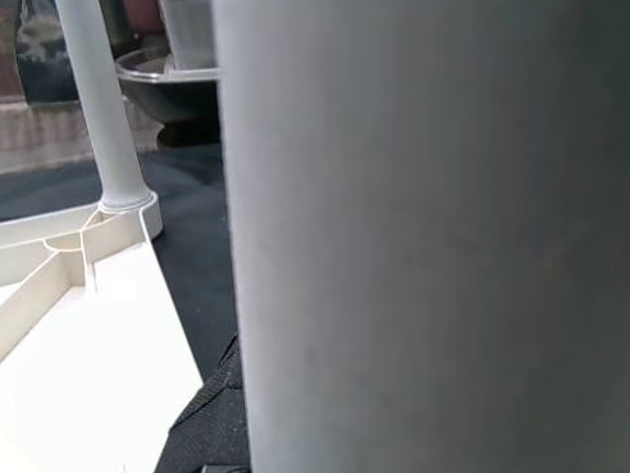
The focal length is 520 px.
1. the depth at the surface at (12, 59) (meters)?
1.072
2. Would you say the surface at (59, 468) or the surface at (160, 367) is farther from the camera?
surface at (160, 367)
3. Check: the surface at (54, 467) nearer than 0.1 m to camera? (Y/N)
N
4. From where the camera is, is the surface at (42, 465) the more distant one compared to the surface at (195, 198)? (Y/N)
N
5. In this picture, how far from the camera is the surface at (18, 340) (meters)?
0.362
